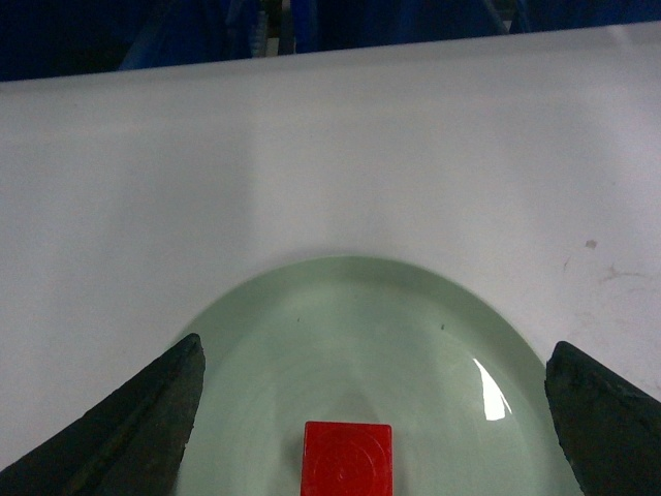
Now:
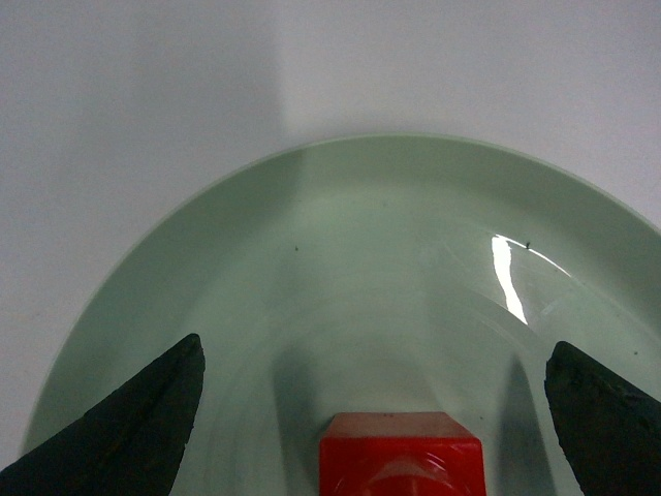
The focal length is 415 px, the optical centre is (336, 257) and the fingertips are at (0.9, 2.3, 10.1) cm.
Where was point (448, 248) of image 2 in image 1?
[393, 326]
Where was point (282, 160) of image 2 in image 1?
[291, 267]
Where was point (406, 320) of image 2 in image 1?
[364, 370]
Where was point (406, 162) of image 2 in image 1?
[368, 272]
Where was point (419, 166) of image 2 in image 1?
[376, 275]
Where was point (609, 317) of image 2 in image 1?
[488, 375]
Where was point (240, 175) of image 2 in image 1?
[264, 274]
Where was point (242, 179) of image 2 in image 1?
[265, 276]
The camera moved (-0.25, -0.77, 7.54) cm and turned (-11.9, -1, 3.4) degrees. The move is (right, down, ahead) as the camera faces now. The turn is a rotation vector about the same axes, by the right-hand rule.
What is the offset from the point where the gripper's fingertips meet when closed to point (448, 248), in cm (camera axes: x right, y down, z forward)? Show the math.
Match in image 1: (393, 326)
Lens distortion: small
Corrected for the turn = (393, 326) rotated by (11.9, 1, -3.4) degrees = (401, 236)
Shift in x = 401 - 448 = -47 px
Pixels from centre = 401 - 336 = 65 px
Depth = (focal length * move right - pixels from centre * move ahead) / shift = (415 * (-0.25) - 65 * 7.54) / (-47) = (-103.75 - 490.1) / (-47) = -593.85 / (-47) = 12.6 cm
Right of the camera = (x - centre x) * depth / focal length = (448 - 336) * 12.6 / 415 = 3.4 cm
Down from the camera = (y - centre y) * depth / focal length = (248 - 257) * 12.6 / 415 = -0.3 cm
Offset = (right, down, depth) - fingertips = (3.4, -0.3, 12.6) - (0.9, 2.3, 10.1) = (2.5, -2.6, 2.5) cm
Would closing now pinch that exact spot? no
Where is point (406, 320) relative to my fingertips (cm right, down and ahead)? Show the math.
Match in image 1: (364, 370)
Lens distortion: small
Corrected for the turn = (364, 370) rotated by (11.9, 1, -3.4) degrees = (374, 279)
Shift in y = 279 - 320 = -41 px
Pixels from centre = 279 - 257 = 22 px
Depth = (focal length * move down - pixels from centre * move ahead) / shift = (415 * (-0.77) - 22 * 7.54) / (-41) = (-319.55 - 165.88) / (-41) = -485.43 / (-41) = 11.8 cm
Right of the camera = (x - centre x) * depth / focal length = (406 - 336) * 11.8 / 415 = 2.0 cm
Down from the camera = (y - centre y) * depth / focal length = (320 - 257) * 11.8 / 415 = 1.8 cm
Offset = (right, down, depth) - fingertips = (2.0, 1.8, 11.8) - (0.9, 2.3, 10.1) = (1.1, -0.5, 1.7) cm
Would closing now pinch that exact spot? no
